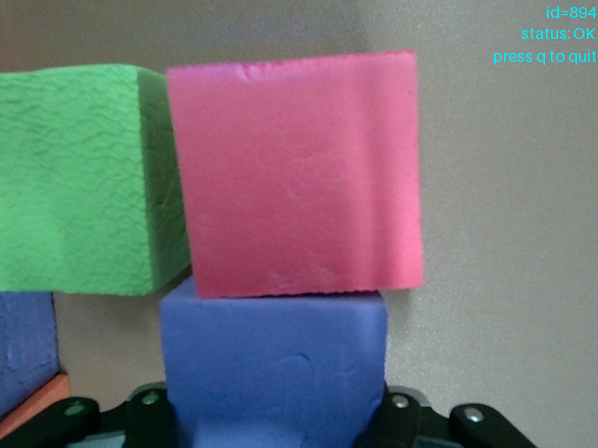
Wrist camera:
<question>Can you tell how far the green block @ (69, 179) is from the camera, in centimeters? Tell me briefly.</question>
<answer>The camera is 10.0 centimetres from the green block @ (69, 179).</answer>
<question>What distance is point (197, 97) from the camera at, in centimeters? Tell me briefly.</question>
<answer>I'd say 9.4 centimetres.</answer>
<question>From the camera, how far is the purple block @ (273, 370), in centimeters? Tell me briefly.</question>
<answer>That's 10.0 centimetres.</answer>
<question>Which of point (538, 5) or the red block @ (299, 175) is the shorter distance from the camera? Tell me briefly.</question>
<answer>The red block @ (299, 175) is nearer the lens.</answer>
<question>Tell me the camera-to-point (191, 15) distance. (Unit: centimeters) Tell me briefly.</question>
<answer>It's roughly 14.7 centimetres from the lens.</answer>
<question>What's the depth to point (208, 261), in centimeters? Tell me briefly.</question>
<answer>10.0 centimetres, roughly.</answer>
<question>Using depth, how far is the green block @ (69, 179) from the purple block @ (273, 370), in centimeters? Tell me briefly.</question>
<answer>About 7.0 centimetres, straight-line.</answer>
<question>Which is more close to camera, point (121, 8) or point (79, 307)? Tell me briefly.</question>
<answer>Point (121, 8) is the nearer one.</answer>
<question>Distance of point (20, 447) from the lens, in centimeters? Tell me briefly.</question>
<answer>About 9.3 centimetres from the camera.</answer>
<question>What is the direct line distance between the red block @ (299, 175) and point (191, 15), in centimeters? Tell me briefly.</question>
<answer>Somewhere around 9.3 centimetres.</answer>
